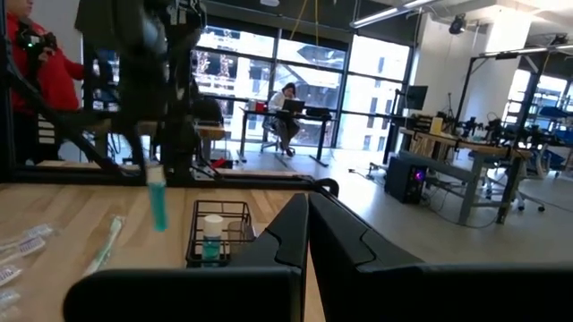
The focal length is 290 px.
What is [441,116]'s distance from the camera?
132.30 inches

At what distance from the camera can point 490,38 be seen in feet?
14.539

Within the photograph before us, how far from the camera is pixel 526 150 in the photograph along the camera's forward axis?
286.7 centimetres

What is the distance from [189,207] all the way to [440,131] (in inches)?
132.53

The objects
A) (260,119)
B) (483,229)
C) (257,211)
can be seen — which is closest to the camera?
(257,211)

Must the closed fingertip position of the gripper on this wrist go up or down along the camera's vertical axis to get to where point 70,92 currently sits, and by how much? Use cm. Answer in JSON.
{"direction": "up", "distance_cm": 39.9}

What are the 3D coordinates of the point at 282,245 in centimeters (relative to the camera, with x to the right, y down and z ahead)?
(-0.1, 2.0, 6.7)

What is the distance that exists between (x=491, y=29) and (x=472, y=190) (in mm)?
3111

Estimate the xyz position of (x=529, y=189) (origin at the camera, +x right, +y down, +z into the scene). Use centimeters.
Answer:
(350.1, 44.9, 413.7)

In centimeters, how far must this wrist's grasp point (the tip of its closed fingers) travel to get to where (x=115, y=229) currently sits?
48.4

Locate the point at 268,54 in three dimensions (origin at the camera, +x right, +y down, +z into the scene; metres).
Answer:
(-0.254, -1.563, 4.391)

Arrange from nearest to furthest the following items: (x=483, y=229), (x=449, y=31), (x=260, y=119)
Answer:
(x=483, y=229) < (x=260, y=119) < (x=449, y=31)

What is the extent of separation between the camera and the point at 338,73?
4.726m

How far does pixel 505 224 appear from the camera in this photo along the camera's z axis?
9.592 ft

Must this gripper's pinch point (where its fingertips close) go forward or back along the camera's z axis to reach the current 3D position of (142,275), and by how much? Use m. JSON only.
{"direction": "back", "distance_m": 0.074}

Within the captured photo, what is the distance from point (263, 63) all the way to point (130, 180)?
4.017m

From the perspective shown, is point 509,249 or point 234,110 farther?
point 234,110

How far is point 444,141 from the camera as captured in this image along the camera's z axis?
3.045m

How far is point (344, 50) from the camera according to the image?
4.664 metres

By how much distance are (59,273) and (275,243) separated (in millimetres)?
433

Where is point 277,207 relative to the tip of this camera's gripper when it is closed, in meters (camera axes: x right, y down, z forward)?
(-0.027, 0.095, 0.566)

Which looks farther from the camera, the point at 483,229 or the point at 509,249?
the point at 483,229

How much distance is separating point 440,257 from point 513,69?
3405mm

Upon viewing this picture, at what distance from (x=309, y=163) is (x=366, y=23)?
2.322m

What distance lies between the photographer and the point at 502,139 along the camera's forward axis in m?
2.872

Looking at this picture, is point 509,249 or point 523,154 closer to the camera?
point 509,249

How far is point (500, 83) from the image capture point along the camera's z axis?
13.106ft
